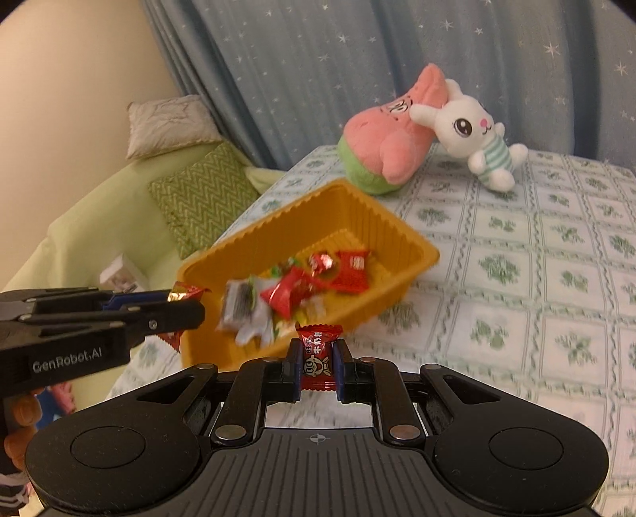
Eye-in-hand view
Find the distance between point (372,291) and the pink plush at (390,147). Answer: 23.4 cm
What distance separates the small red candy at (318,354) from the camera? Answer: 13.5 cm
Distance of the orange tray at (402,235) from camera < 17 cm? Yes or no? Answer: no
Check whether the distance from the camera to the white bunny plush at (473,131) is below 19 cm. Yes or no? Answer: no
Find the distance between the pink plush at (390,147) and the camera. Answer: 38.1 cm
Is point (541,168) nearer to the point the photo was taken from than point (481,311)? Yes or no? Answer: no
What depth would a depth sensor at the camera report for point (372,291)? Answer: 26.0 cm
